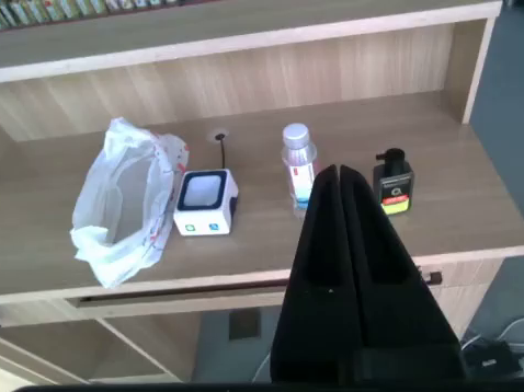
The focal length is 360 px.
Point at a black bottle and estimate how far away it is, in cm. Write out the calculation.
Position in the image: (394, 186)
Edges: (373, 181), (412, 181)
Apparent size = 412 - 373 = 39 px
Actual size: about 6.7 cm
Distance = focal length * actual size / apparent size = 360 * 6.7 / 39 = 61.8 cm
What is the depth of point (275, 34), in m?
0.611
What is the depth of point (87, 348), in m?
1.087
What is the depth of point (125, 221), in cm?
68.7
